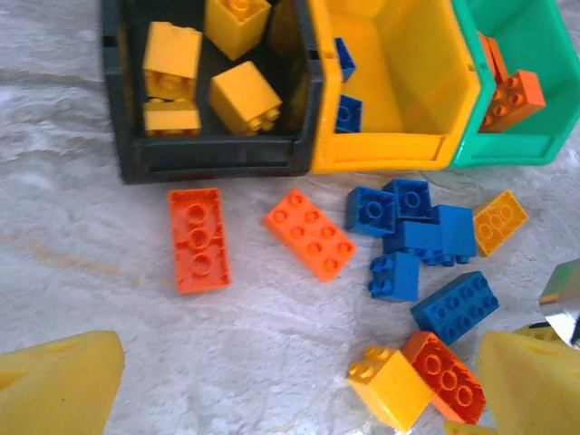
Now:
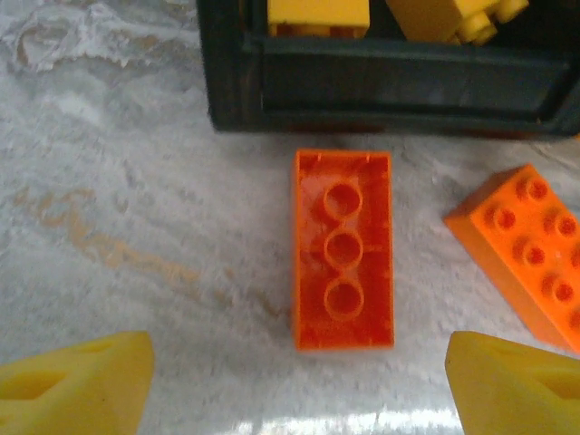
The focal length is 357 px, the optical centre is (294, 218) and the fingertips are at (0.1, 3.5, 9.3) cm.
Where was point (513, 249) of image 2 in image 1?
[290, 231]
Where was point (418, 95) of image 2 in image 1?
[226, 159]
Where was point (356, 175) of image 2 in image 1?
[203, 201]
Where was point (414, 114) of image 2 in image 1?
[226, 167]
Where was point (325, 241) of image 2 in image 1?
[189, 236]
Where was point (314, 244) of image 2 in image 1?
[184, 238]
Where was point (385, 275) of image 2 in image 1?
[222, 249]
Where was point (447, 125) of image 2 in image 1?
[243, 171]
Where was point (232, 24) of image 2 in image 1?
[128, 136]
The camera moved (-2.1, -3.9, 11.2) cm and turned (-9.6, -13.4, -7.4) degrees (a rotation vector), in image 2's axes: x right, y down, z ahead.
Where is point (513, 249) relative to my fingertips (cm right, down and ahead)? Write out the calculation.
Same point in image 1: (290, 231)
Lens distortion: small
Corrected for the turn = (290, 231) rotated by (9.6, 13.4, 7.4) degrees = (377, 175)
Parallax in x = 377 - 513 = -136 px
Pixels from centre = 377 - 294 = 83 px
Depth = (focal length × move right - pixels from centre × move ahead) / parallax = (357 × (-2.1) - 83 × 11.2) / (-136) = (-749.7 - 929.6) / (-136) = -1679.3 / (-136) = 12.3 cm
Right of the camera = (x - centre x) × depth / focal length = (513 - 294) × 12.3 / 357 = 7.5 cm
Down from the camera = (y - centre y) × depth / focal length = (249 - 218) × 12.3 / 357 = 1.1 cm
Offset = (right, down, depth) - fingertips = (7.5, 1.1, 12.3) - (0.1, 3.5, 9.3) = (7.4, -2.4, 3.0) cm
If I closed now, would that point be between the fingertips? no
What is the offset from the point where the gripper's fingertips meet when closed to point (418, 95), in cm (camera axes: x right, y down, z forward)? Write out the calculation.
Same point in image 1: (226, 159)
Lens distortion: small
Corrected for the turn = (226, 159) rotated by (9.6, 13.4, 7.4) degrees = (321, 93)
Parallax in x = 321 - 418 = -97 px
Pixels from centre = 321 - 294 = 27 px
Depth = (focal length × move right - pixels from centre × move ahead) / parallax = (357 × (-2.1) - 27 × 11.2) / (-97) = (-749.7 - 302.4) / (-97) = -1052.1 / (-97) = 10.8 cm
Right of the camera = (x - centre x) × depth / focal length = (418 - 294) × 10.8 / 357 = 3.8 cm
Down from the camera = (y - centre y) × depth / focal length = (95 - 218) × 10.8 / 357 = -3.7 cm
Offset = (right, down, depth) - fingertips = (3.8, -3.7, 10.8) - (0.1, 3.5, 9.3) = (3.7, -7.2, 1.5) cm
If I closed now, would that point be between the fingertips? no
